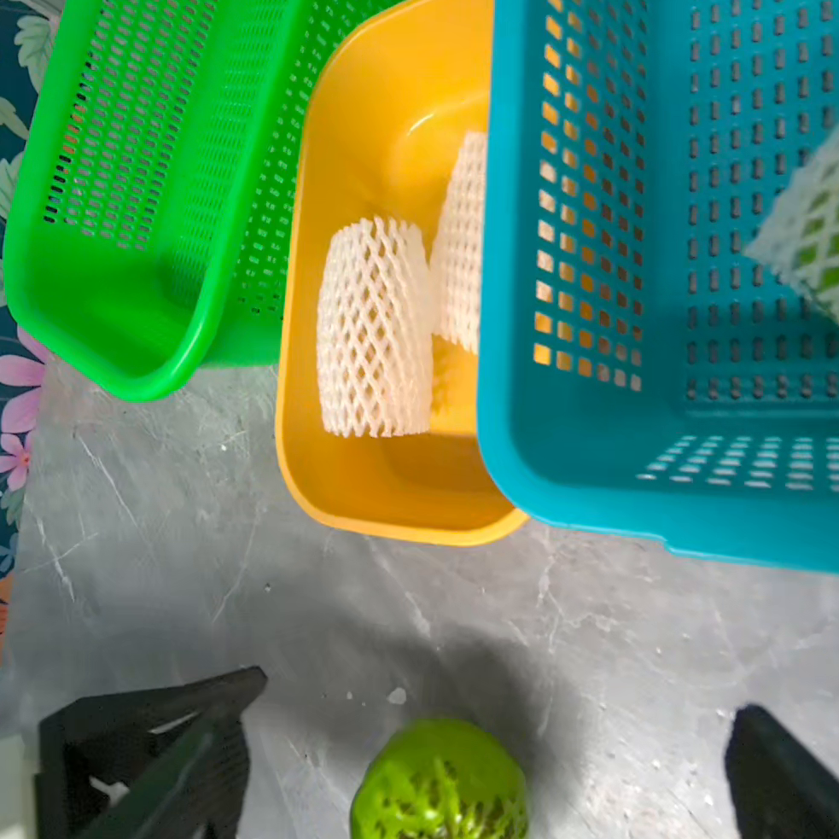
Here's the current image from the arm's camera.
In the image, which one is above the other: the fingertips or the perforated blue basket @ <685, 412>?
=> the perforated blue basket @ <685, 412>
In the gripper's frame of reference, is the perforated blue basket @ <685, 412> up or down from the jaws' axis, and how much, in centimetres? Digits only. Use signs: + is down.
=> 3
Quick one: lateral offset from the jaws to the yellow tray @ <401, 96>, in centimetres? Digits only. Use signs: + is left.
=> 4
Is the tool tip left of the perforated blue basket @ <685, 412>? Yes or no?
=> yes
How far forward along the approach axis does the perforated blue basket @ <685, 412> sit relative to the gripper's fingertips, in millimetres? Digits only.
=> 167
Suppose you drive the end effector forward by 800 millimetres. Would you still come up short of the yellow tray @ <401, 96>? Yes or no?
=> no
